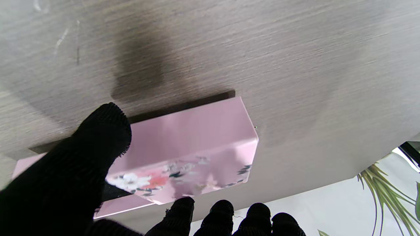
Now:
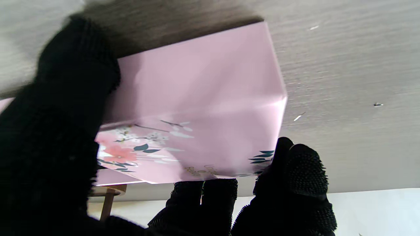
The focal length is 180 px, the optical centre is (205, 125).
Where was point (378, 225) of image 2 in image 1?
[330, 215]
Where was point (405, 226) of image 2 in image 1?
[350, 210]
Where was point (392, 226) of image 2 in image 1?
[341, 213]
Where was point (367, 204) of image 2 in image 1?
[317, 198]
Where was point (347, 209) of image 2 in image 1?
[303, 206]
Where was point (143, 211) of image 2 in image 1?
out of view
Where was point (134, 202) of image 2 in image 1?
out of view
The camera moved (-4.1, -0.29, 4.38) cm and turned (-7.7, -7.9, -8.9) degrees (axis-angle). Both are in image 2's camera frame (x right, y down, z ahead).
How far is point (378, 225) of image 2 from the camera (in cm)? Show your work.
Same point in image 1: (330, 215)
Lens distortion: too large to triangulate
Depth by eye ≈ 37.8 cm
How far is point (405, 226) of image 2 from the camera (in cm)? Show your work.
Same point in image 1: (350, 210)
Lens distortion: too large to triangulate
Depth by eye ≈ 36.7 cm
